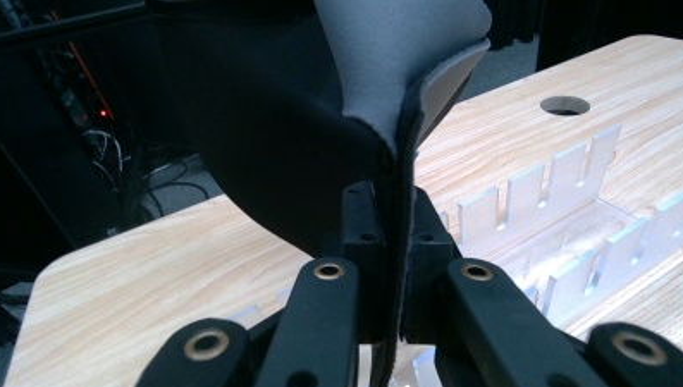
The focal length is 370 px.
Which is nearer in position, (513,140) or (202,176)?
(513,140)

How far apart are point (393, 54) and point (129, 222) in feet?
5.191

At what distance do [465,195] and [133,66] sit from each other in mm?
1784

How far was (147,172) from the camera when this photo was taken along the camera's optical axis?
172.0 cm

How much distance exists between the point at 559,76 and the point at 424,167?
10.13 inches

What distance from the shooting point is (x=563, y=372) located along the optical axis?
4.9cm

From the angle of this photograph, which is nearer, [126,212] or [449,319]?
[449,319]

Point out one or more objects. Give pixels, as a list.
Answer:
- clear slotted rack (573, 219)
- sheet (272, 124)

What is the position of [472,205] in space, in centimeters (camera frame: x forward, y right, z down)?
(22.1, 7.8, 0.7)

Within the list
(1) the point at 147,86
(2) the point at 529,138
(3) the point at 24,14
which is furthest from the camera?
(1) the point at 147,86

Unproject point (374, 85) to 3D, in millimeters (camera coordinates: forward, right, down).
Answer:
(75, 7, -22)

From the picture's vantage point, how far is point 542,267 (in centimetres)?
25.1

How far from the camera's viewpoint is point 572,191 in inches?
10.56

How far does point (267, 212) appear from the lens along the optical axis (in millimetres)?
175

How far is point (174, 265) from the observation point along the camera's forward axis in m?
0.315

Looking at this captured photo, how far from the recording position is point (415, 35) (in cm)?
7.6

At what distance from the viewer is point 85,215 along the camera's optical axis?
1271 mm

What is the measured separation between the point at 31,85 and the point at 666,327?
141.5 centimetres
